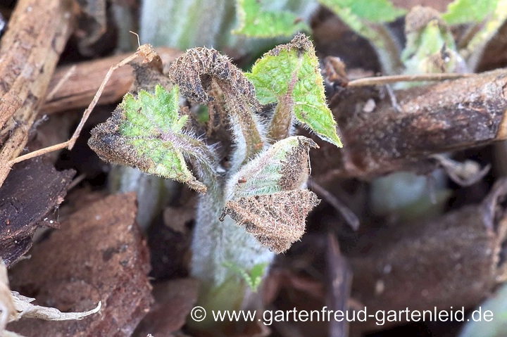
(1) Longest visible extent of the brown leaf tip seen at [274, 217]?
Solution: About 1.4cm.
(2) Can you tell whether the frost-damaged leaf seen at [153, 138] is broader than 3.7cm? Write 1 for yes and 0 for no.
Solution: 0
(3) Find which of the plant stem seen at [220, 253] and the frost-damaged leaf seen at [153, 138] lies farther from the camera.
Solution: The plant stem.
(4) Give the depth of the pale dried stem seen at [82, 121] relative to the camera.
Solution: About 12.6cm.
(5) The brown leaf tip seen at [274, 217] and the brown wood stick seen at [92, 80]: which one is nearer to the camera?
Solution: The brown leaf tip.
